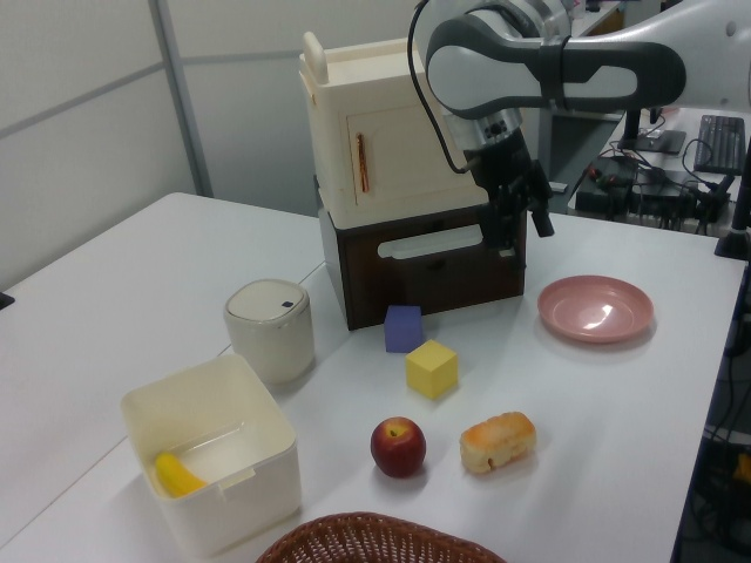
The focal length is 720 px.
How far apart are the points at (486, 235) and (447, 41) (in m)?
0.26
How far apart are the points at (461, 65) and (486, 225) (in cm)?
23.5
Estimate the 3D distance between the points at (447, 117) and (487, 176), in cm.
8.7
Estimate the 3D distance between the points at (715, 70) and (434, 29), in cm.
31.9
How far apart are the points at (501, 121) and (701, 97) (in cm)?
25.8
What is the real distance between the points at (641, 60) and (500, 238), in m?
0.30
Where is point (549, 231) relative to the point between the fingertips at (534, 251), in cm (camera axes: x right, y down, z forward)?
2.6, -2.8, 2.2
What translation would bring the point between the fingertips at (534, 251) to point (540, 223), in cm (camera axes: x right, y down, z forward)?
1.3, -3.9, 2.4
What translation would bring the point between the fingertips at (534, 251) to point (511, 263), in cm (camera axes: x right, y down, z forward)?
-3.9, 1.7, -3.9
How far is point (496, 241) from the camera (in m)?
0.89
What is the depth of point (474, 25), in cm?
70.8
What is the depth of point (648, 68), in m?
0.62
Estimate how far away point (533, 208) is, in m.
0.97
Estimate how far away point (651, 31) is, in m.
0.62
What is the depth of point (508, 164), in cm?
87.2
